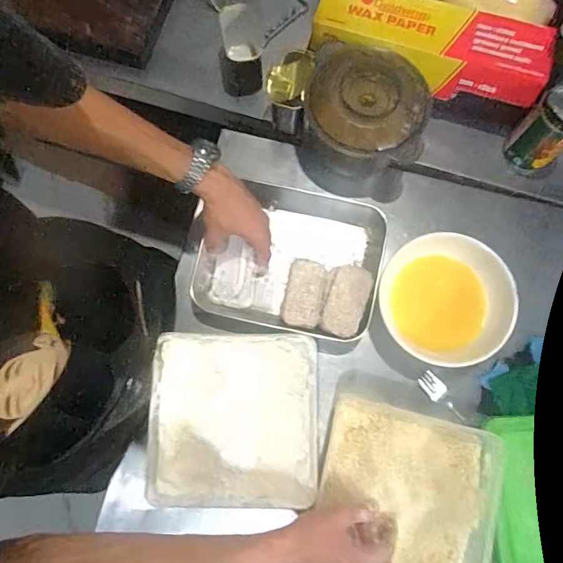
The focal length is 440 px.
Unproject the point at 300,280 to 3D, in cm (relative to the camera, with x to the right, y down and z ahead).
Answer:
(2.7, -0.1, 60.9)

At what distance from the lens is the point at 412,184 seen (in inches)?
27.55

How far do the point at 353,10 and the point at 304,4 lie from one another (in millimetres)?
176

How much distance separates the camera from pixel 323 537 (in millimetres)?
469

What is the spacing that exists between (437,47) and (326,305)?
399mm

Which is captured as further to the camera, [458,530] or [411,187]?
[411,187]

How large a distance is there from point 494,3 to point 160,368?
2.524ft

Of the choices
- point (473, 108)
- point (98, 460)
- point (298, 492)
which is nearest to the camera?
point (298, 492)

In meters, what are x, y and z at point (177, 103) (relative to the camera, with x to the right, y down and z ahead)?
(-0.177, -0.305, 0.747)

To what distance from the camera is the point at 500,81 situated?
2.062ft

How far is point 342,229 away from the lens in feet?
2.17

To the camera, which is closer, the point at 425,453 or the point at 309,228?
the point at 425,453

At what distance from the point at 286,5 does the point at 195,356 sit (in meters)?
0.63

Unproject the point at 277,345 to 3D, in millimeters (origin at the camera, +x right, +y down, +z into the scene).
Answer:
(-6, 87, 594)

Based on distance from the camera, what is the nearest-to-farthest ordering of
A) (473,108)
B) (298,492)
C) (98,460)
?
1. (298,492)
2. (98,460)
3. (473,108)

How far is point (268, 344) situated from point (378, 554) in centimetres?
27.4

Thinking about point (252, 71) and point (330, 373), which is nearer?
point (330, 373)

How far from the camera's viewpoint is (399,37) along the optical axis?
62.7 centimetres

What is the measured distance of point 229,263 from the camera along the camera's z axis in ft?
2.09

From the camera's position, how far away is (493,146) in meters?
0.69

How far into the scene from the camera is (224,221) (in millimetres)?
553

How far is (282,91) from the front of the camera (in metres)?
0.66

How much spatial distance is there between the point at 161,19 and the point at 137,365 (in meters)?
0.64
